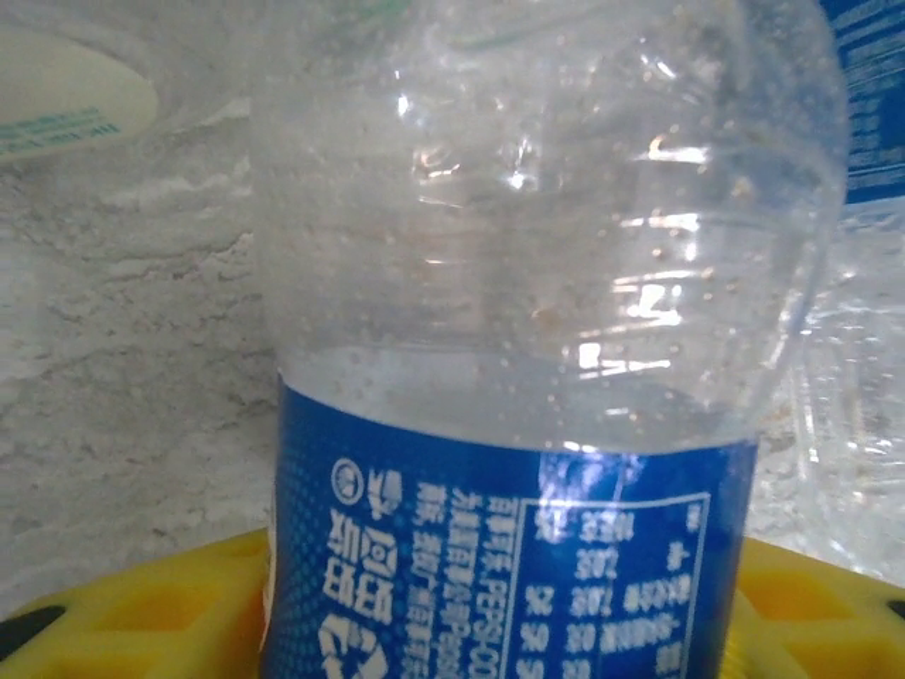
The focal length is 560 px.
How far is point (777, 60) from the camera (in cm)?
11.6
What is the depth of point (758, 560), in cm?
7.2
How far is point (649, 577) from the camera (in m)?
0.051
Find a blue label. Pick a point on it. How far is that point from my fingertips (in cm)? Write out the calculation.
Where the fingertips would meet: pixel (467, 549), depth ~ 9.3 cm
Blue label: pixel (439, 558), depth ~ 5.0 cm
Ahead = object depth - fingertip depth = 5.0 - 9.3 = -4.3 cm
Right of the fingertips ~ -0.3 cm
Down from the fingertips ~ -1.5 cm
Distance = sqrt(ahead**2 + right**2 + down**2) = sqrt((-4.3)**2 + (-0.3)**2 + (-1.5)**2) = 4.6 cm
